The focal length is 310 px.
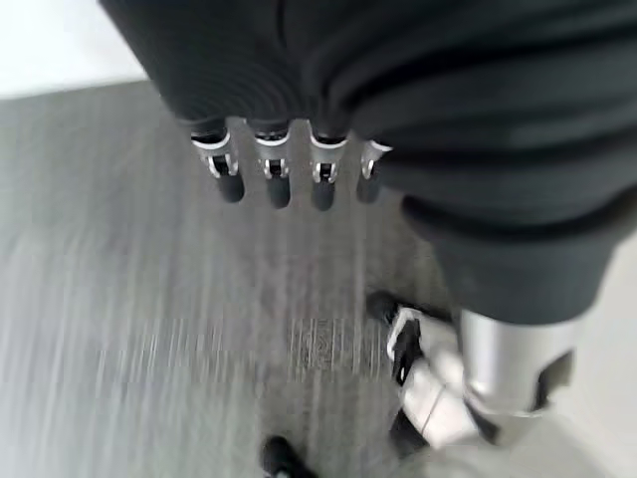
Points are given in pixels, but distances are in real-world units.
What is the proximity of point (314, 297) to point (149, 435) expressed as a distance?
16.79 inches

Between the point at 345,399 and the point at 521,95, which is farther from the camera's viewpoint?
the point at 345,399

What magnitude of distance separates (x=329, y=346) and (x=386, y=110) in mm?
576

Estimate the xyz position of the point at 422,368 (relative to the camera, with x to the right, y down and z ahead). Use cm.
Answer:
(11.0, 12.4, 33.8)

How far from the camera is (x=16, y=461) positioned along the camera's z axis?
65.5 centimetres

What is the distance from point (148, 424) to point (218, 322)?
24.4cm

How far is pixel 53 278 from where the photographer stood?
68.2 cm

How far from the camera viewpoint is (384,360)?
587 mm

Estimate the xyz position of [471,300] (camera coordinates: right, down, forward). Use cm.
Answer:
(5.8, 1.8, 12.1)

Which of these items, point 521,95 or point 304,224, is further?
point 304,224

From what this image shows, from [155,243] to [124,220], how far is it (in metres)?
0.09

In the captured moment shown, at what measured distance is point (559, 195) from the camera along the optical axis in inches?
2.38

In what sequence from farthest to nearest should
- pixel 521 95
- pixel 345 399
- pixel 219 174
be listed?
pixel 345 399, pixel 219 174, pixel 521 95

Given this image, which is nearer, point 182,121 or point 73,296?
point 182,121

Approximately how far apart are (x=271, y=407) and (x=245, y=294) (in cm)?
22.5

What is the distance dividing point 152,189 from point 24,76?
18.20 inches

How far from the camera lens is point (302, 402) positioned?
597 millimetres

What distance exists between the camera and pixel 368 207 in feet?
2.04

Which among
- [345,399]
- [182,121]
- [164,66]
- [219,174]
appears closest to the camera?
[164,66]

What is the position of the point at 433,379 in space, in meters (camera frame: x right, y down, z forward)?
(0.113, 0.126, 0.315)

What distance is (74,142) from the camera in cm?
70.1

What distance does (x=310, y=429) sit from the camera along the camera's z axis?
59.1 centimetres

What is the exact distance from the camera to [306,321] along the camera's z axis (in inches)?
24.10
